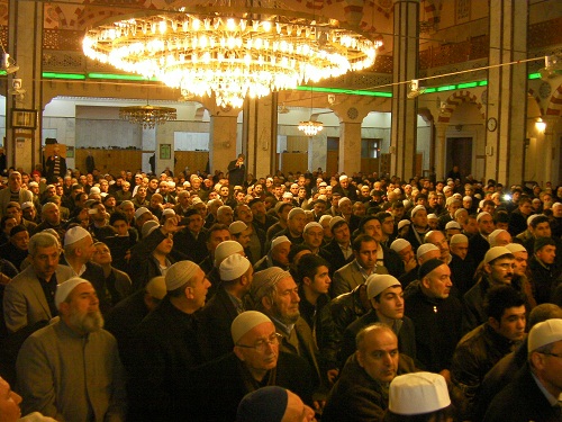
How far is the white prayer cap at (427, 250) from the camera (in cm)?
480.0
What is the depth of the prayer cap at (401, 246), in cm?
505.0
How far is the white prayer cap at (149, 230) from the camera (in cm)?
600.0
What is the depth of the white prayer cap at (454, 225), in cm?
630.0
